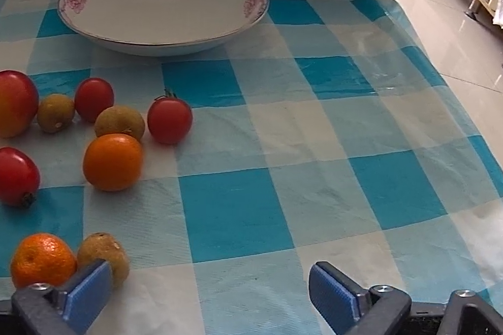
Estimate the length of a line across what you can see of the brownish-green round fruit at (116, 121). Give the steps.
Actual size ≈ 3.0 cm
Edge pixels: (96, 119), (145, 124)
Apparent size = √((145 − 96)² + (124 − 119)²) = 49 px
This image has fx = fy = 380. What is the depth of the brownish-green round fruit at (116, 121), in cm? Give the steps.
Distance from the camera = focal length × actual size ÷ apparent size = 380 × 3.0 ÷ 49 = 23.3 cm
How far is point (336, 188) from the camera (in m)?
0.225
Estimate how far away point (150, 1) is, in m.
0.339
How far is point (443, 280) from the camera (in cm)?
18.5
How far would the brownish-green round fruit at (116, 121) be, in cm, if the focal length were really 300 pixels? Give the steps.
Distance from the camera = focal length × actual size ÷ apparent size = 300 × 3.0 ÷ 49 = 18.4 cm
